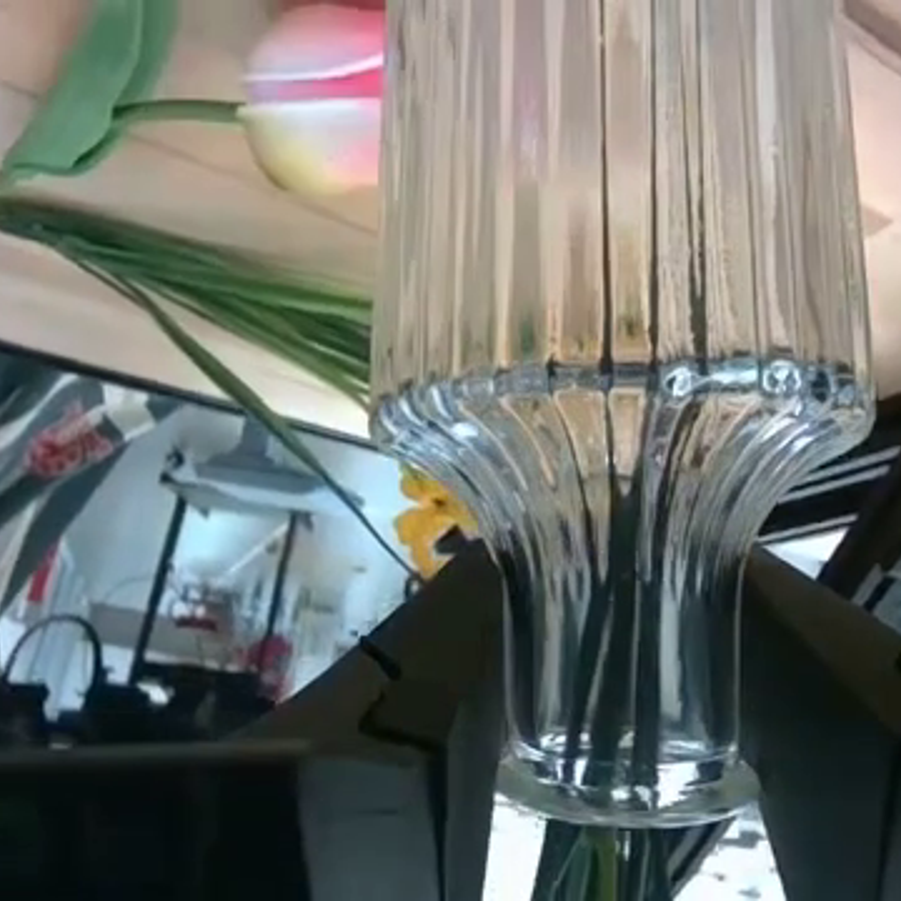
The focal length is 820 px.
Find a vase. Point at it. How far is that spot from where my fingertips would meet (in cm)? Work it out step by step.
Where the fingertips would meet: at (633, 584), depth ≈ 10.9 cm
Vase: at (621, 316), depth ≈ 8.6 cm
Forward = object depth - fingertip depth = 8.6 - 10.9 = -2.3 cm
Right of the fingertips ≈ -0.3 cm
Down from the fingertips ≈ -3.2 cm
Straight-line distance = √(forward² + right² + down²) = √((-2.3)² + (-0.3)² + (-3.2)²) = 4.0 cm
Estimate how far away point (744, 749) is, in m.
0.093
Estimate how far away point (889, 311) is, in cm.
25.0
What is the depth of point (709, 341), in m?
0.086
